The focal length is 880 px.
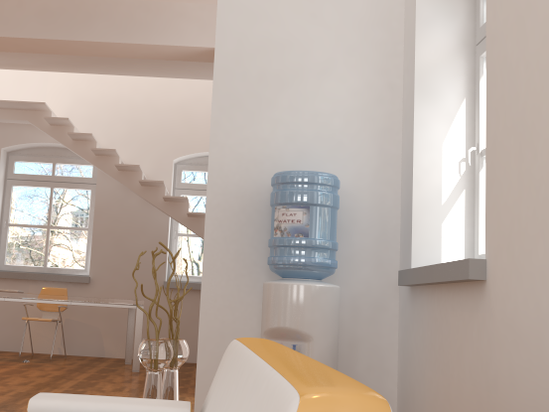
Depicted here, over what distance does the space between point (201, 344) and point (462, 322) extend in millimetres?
1710

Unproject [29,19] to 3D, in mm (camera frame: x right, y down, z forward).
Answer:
(-2182, -1661, 7615)

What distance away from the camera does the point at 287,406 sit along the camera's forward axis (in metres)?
1.31

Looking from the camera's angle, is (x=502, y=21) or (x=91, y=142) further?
(x=91, y=142)

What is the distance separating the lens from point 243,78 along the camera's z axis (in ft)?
17.0

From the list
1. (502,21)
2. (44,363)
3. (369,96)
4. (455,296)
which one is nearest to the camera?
(502,21)

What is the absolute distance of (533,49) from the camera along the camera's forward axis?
307cm

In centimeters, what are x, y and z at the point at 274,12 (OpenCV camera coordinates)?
(0, -116, 524)

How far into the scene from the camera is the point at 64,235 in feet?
44.0

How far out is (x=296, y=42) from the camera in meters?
5.23

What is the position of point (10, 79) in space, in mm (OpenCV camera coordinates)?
(-3544, -1688, 11505)

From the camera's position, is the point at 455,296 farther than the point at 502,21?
Yes

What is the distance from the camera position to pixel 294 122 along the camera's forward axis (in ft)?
17.0

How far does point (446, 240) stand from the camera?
4849 millimetres

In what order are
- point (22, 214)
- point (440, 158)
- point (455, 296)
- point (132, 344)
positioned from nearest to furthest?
point (455, 296) < point (440, 158) < point (132, 344) < point (22, 214)

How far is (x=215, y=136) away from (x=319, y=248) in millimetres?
962

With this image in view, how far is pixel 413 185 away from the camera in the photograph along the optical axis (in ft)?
16.0

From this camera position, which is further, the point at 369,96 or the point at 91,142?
the point at 91,142

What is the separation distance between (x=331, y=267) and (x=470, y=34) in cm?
153

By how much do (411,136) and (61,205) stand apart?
9432 millimetres

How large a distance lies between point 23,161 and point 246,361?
33.3 ft

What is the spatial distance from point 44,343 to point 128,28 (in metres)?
5.12

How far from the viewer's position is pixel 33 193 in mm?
13447
